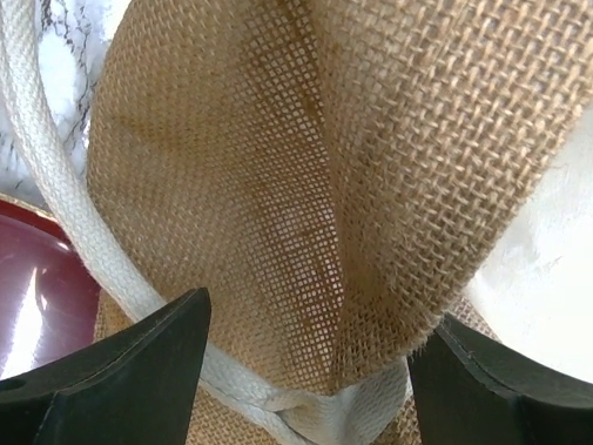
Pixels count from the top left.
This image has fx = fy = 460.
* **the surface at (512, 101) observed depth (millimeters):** 80
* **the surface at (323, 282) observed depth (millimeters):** 144
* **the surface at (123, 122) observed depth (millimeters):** 155
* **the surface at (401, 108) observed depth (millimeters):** 88
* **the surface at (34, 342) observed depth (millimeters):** 244
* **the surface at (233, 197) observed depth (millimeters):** 153
